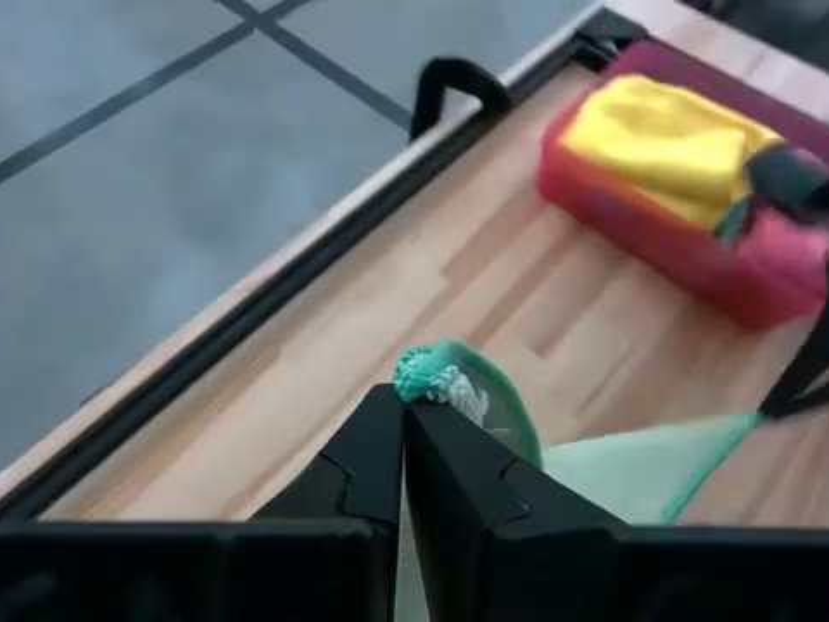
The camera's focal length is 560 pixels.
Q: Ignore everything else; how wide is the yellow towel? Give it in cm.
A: Probably around 14.3 centimetres.
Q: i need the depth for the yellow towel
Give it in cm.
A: Looks like 44.9 centimetres.
